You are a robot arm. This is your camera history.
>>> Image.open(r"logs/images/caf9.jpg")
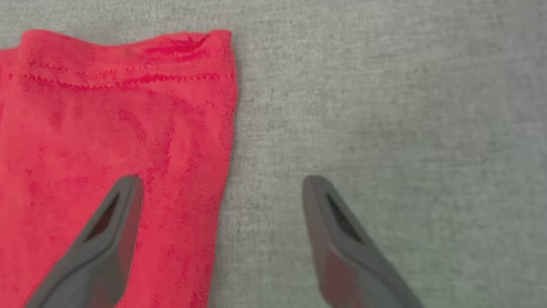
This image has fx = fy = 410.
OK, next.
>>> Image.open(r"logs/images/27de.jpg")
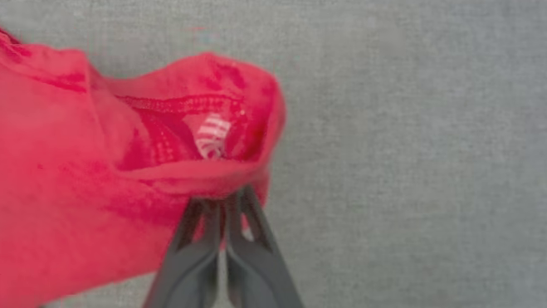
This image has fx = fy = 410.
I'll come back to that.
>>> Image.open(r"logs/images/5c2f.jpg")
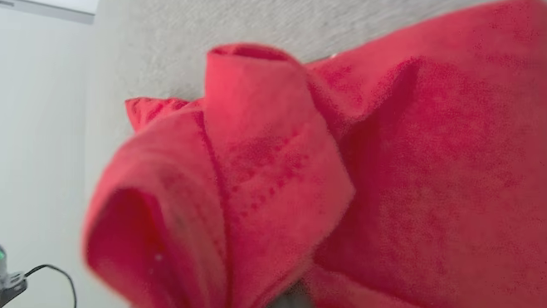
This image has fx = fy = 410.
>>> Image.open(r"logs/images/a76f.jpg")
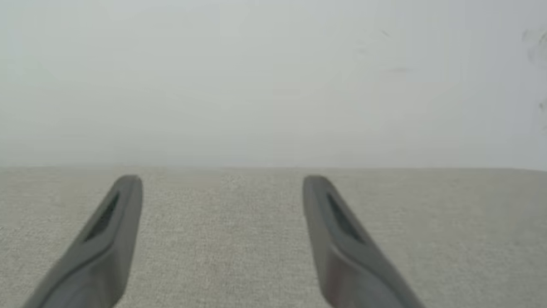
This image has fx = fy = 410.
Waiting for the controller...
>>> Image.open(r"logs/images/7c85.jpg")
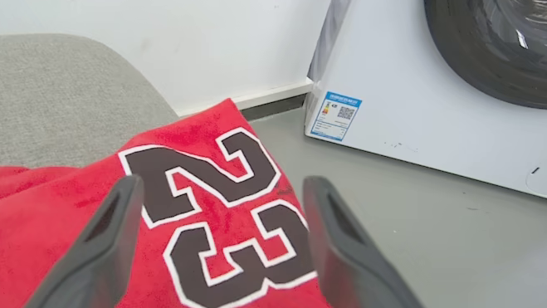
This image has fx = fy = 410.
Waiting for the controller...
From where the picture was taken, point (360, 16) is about 67.5 centimeters away.
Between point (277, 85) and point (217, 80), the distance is 15.9 centimeters.
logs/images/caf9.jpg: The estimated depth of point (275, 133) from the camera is 14.5 centimeters.
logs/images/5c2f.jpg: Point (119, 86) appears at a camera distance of 53.8 centimeters.
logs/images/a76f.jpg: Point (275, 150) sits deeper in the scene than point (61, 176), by 17.6 centimeters.
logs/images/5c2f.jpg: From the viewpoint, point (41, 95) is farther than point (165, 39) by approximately 50.9 centimeters.
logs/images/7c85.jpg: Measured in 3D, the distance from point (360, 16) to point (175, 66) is 31.0 centimeters.
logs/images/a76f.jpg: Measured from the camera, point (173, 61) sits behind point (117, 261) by 51.0 centimeters.
